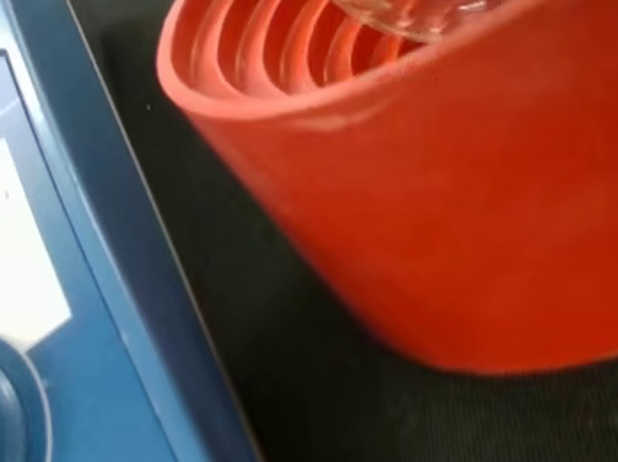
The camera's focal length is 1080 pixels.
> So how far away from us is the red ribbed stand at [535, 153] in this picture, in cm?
About 12.0 cm
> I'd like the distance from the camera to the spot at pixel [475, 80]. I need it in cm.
About 11.4 cm
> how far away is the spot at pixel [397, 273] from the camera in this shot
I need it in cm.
About 14.0 cm
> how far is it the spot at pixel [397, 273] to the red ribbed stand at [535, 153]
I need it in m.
About 0.028 m
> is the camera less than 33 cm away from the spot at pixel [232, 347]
Yes
